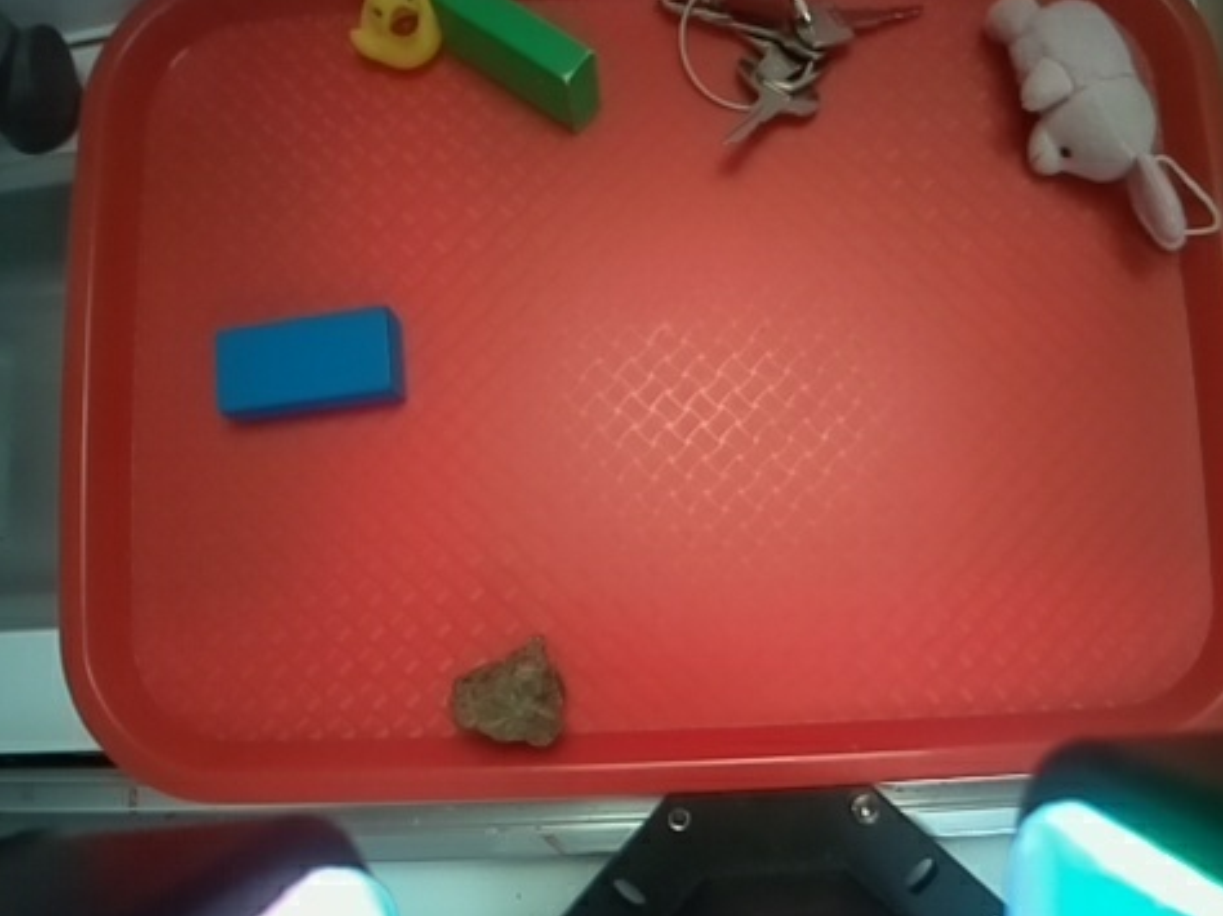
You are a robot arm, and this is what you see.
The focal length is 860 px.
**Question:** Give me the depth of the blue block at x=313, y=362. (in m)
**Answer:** 0.29

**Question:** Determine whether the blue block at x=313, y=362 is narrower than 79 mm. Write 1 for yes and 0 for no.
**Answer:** 1

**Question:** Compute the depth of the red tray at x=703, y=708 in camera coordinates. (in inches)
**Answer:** 11

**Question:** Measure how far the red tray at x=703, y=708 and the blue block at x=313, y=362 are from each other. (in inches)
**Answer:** 7

